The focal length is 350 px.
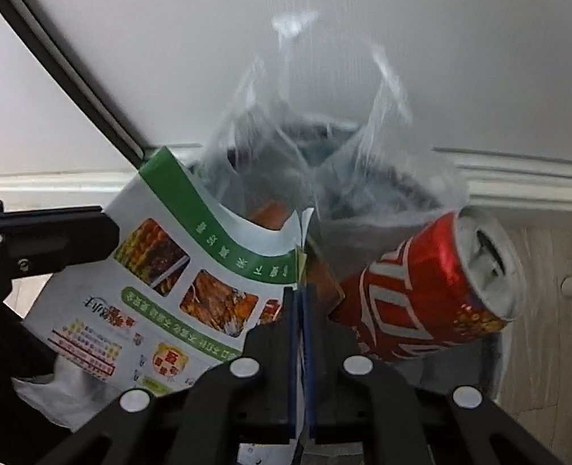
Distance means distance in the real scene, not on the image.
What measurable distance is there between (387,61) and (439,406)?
28.7 centimetres

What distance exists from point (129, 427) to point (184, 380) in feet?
0.29

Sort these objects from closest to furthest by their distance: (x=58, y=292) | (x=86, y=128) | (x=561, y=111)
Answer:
(x=58, y=292), (x=561, y=111), (x=86, y=128)

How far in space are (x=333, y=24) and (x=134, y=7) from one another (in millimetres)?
172

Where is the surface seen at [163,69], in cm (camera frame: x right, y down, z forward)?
(-12.6, -16.4, 31.0)

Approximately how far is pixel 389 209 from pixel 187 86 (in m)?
0.27

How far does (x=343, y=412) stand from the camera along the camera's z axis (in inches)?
2.62

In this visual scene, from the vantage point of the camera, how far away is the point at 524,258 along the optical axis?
0.45 meters

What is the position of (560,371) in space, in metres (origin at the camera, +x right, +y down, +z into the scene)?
(0.422, 0.225, 0.382)

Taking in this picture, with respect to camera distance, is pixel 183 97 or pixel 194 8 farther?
pixel 183 97

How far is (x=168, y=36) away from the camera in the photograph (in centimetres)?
26.7

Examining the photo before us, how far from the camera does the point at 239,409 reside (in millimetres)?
67

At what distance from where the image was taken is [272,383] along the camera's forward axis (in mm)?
75

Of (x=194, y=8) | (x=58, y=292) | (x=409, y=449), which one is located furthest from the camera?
(x=194, y=8)

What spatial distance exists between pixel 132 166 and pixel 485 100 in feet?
1.59

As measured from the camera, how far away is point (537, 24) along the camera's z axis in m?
0.19

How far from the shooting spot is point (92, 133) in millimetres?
416

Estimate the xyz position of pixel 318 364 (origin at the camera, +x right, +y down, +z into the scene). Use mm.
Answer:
(8, 32, 80)

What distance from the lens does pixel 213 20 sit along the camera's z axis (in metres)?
0.25

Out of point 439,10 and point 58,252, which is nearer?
point 58,252

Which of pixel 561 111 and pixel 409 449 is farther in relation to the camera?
pixel 561 111

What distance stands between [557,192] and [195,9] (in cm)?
50.0

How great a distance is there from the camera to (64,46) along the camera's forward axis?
0.27m
